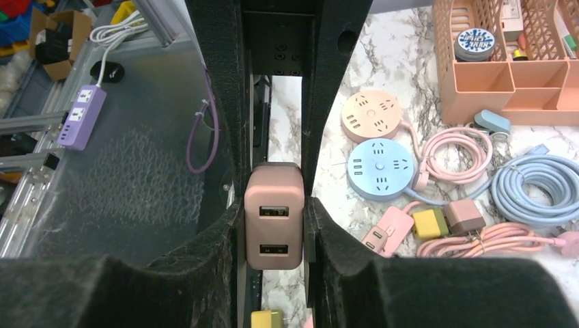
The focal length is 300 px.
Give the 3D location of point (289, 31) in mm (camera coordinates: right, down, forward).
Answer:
(-1, -68, 149)

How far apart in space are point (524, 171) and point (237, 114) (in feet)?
1.604

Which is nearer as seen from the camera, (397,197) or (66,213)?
(397,197)

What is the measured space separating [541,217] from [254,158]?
1.520ft

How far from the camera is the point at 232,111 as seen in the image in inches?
5.14

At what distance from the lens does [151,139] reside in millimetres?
656

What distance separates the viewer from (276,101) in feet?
2.105

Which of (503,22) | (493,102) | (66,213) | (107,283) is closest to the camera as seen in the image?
(107,283)

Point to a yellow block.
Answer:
[266, 318]

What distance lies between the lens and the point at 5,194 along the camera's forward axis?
720 millimetres

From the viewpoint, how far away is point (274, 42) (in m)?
0.157

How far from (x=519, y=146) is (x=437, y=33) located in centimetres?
28.6

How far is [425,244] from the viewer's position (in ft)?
1.456

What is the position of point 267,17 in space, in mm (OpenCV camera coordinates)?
(-12, -71, 141)

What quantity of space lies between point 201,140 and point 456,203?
19.20 inches

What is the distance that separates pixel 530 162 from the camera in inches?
17.57

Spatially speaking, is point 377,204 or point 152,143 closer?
point 377,204

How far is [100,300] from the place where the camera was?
33mm
